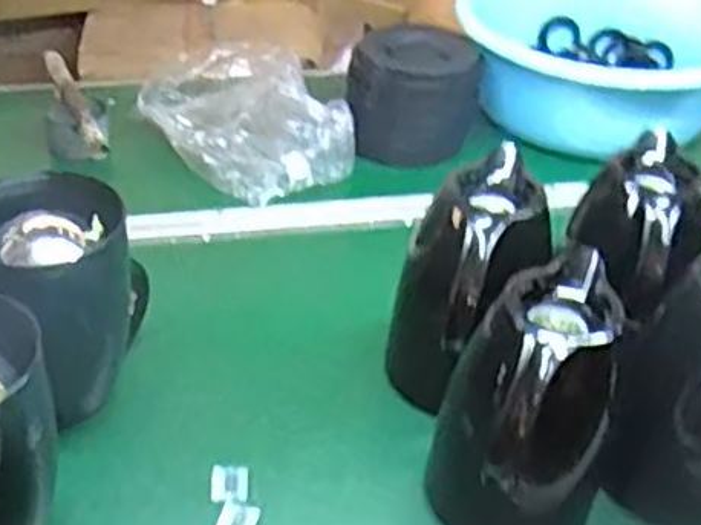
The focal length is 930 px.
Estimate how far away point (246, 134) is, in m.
1.099
